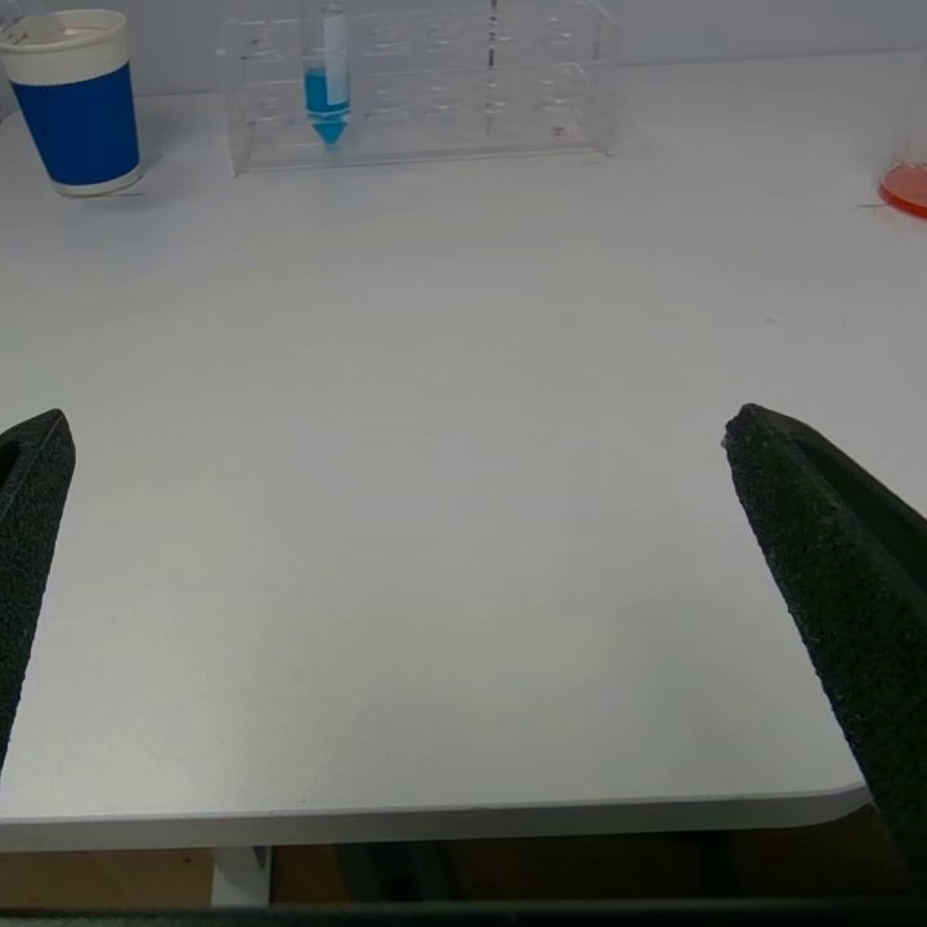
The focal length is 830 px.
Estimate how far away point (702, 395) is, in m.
0.327
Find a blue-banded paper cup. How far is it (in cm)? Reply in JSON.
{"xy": [63, 49], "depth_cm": 45.6}
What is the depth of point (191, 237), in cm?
46.5
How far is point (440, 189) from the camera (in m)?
0.489
